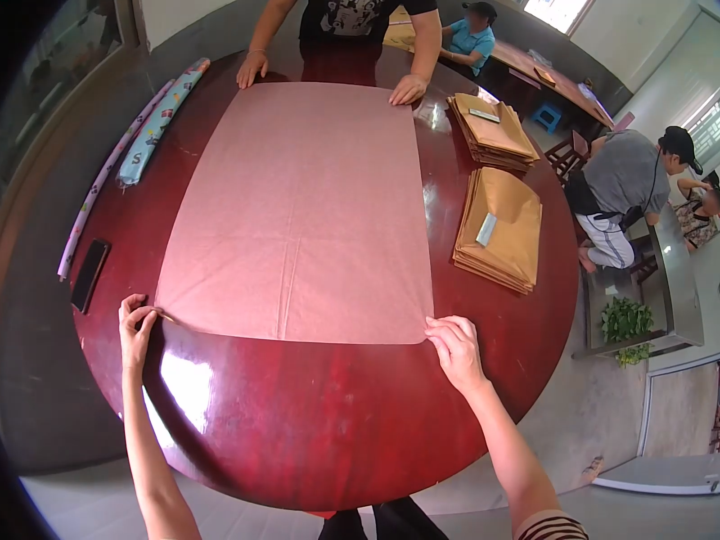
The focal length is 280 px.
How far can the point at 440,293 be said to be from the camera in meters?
0.47

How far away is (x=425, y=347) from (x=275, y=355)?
238mm

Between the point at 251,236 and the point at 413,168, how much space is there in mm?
363

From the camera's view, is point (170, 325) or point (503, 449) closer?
point (503, 449)

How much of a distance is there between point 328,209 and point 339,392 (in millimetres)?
322

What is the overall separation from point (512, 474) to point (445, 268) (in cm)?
37.3

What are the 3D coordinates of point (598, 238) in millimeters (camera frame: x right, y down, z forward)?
(1153, -165, 976)

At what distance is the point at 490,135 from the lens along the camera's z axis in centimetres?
60.1

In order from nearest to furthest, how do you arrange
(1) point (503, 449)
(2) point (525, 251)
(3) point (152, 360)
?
(1) point (503, 449)
(3) point (152, 360)
(2) point (525, 251)

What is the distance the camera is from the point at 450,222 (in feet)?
1.72

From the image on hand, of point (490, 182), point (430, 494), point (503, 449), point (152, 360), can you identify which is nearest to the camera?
point (503, 449)

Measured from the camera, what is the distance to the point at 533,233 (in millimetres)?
523

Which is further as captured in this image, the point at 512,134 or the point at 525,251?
the point at 512,134

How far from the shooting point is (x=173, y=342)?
38.3cm

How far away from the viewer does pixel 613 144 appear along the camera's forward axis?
737mm

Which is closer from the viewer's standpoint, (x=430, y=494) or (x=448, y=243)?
(x=448, y=243)

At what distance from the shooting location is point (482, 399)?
0.36 metres

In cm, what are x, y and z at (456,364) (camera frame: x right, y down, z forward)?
(14.3, 14.3, 38.3)

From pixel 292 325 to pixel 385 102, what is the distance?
2.069ft

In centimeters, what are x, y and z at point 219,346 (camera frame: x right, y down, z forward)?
(-22.9, 12.0, 39.4)

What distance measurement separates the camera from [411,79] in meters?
0.64

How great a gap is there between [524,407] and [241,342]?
508 millimetres

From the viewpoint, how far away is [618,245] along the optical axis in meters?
0.93
